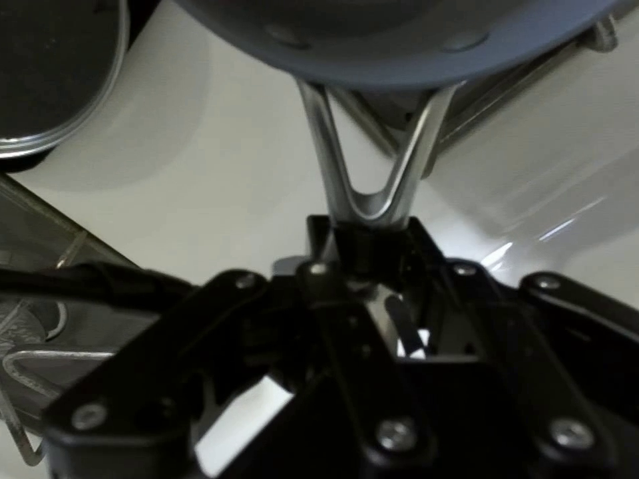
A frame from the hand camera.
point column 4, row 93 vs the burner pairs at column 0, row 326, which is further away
The burner pairs at column 0, row 326 are farther.
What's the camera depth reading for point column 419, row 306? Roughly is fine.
It's 151 millimeters away.
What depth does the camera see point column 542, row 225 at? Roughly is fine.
312 millimeters or so.
